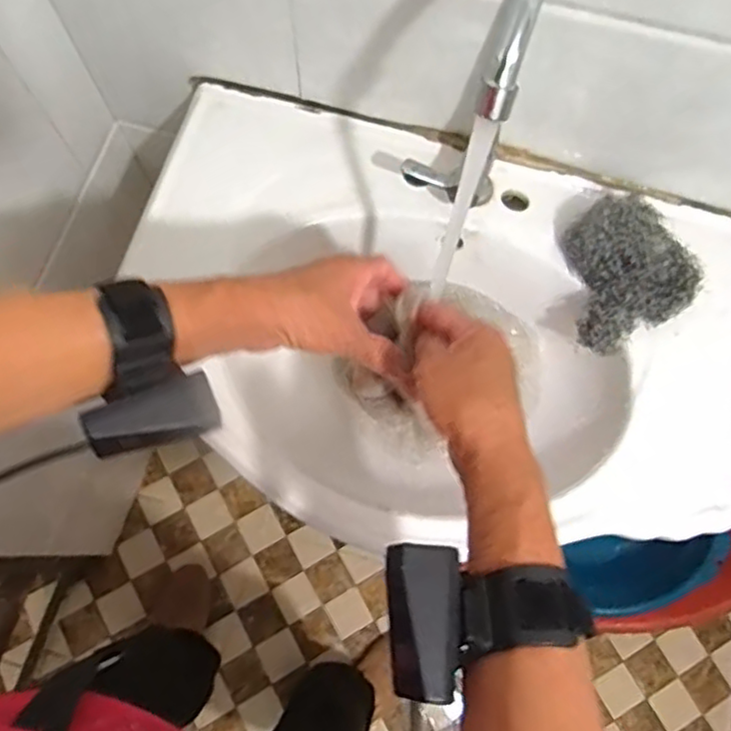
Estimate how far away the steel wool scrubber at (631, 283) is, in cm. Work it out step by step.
Endpoints: (577, 330), (699, 262)
Physical size ≈ 13.1 cm
Apparent size = √((699 - 577)² + (330 - 262)²) = 140 px
Focal length ≈ 660 px
Distance from the camera = focal length × physical size / apparent size = 660 × 13.1 / 140 = 61.8 cm
